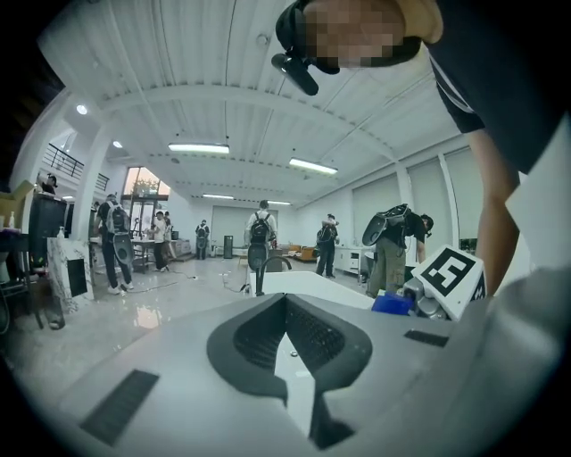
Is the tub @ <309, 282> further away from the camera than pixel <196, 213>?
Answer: Nope
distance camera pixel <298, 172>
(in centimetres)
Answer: ~389.3 centimetres
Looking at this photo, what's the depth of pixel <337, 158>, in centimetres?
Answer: ~308.0 centimetres
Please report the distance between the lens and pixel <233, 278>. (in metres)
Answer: ~3.070 metres
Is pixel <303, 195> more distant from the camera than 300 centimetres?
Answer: Yep
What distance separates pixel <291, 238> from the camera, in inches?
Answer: ~249.1 inches
